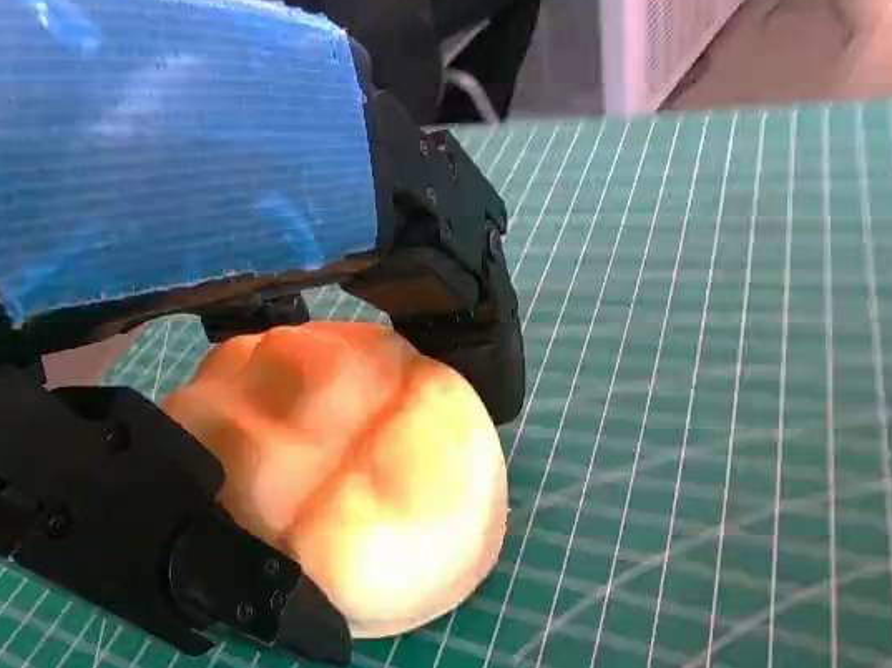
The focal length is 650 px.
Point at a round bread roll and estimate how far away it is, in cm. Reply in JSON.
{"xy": [357, 449], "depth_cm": 12.6}
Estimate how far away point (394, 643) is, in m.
0.141
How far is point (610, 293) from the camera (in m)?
0.204
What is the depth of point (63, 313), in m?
0.060
